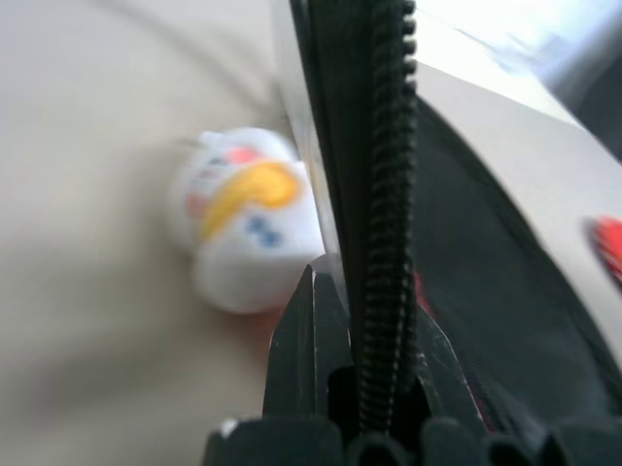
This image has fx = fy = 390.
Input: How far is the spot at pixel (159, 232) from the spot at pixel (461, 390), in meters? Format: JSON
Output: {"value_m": 0.112}
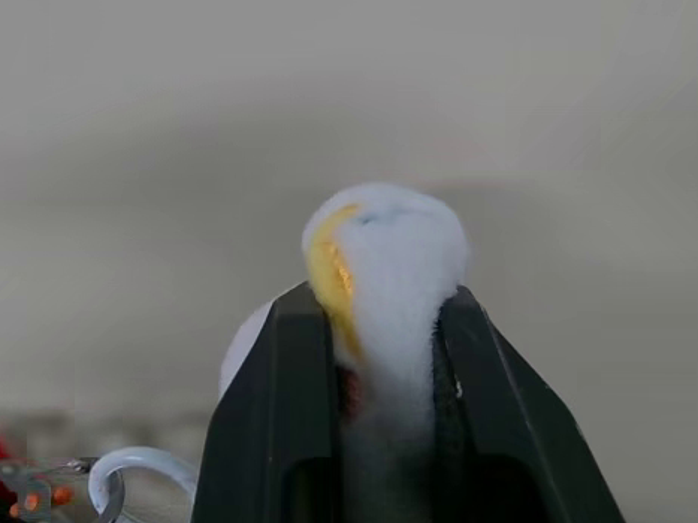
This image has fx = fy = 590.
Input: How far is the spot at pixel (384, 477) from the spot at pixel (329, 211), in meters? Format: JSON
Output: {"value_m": 0.038}
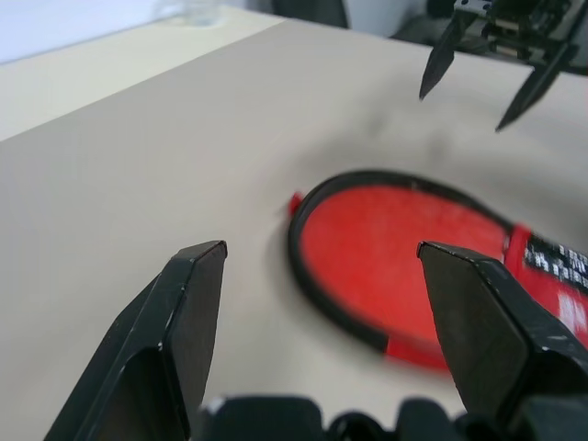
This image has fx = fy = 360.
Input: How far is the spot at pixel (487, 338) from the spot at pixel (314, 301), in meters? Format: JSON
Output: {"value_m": 0.162}
